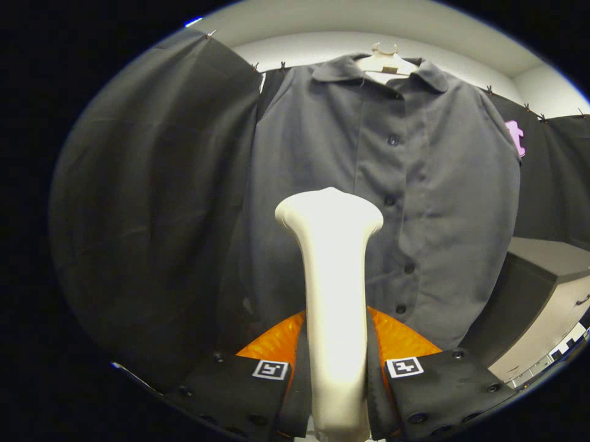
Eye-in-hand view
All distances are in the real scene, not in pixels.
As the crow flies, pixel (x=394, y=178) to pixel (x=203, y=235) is 77 centimetres.
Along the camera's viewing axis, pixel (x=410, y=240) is 25 centimetres out.
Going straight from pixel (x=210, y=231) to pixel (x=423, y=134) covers 84 centimetres.
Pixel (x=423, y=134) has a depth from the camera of 23 centimetres.
